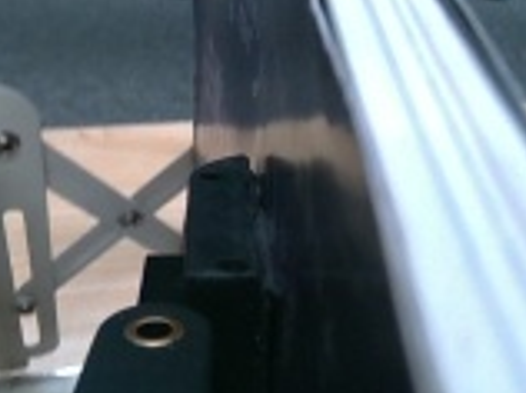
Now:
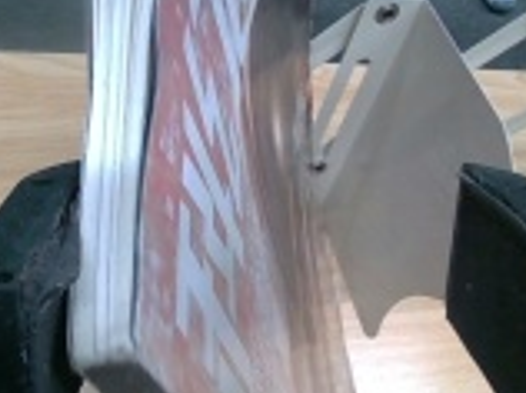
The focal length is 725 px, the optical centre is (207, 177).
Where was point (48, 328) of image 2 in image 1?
on the gripper
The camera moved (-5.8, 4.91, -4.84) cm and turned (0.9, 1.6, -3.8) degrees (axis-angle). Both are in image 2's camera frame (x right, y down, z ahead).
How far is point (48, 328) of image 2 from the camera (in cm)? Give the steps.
Match in image 1: it moves with the camera, so can't triangulate
Estimated depth ~ 7.6 cm
